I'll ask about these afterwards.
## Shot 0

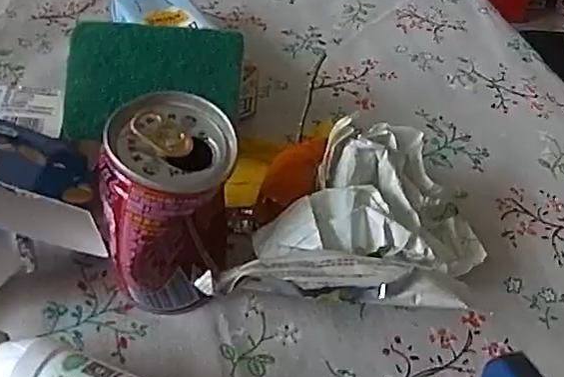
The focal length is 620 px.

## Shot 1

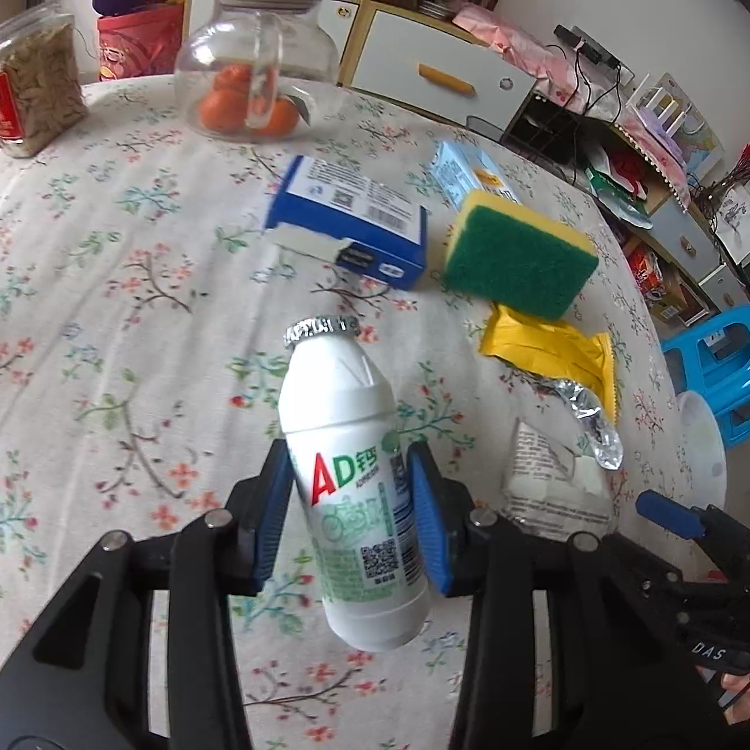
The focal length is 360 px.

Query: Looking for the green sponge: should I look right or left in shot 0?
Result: Left.
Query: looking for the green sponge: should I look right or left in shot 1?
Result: Right.
